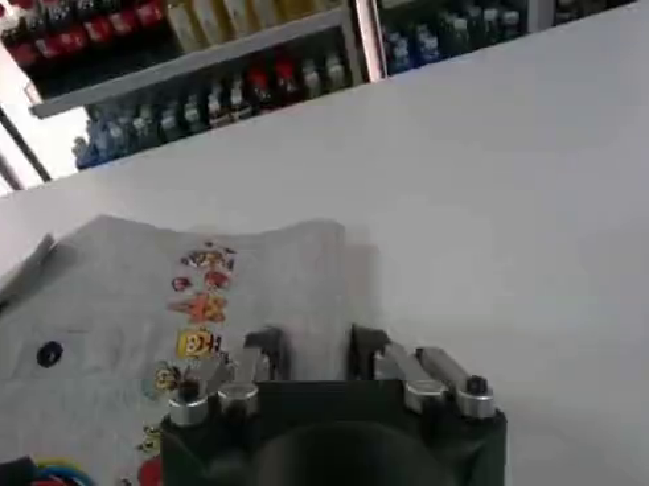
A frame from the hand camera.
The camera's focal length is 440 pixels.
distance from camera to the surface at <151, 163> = 475 mm
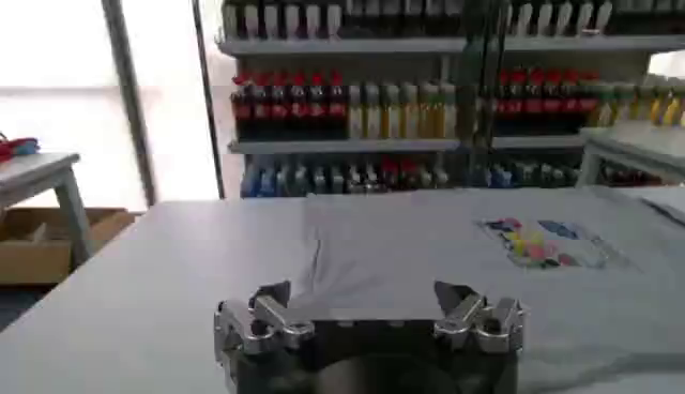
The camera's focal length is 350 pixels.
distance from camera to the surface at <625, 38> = 1268 mm
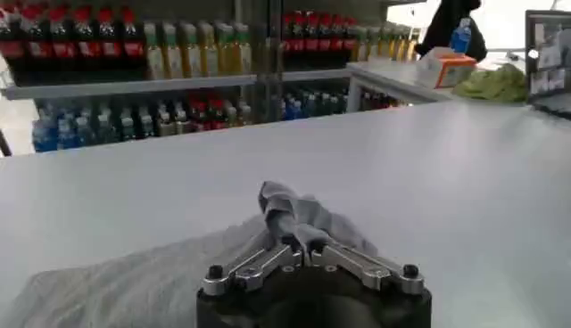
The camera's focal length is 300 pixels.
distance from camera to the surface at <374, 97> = 1659 mm
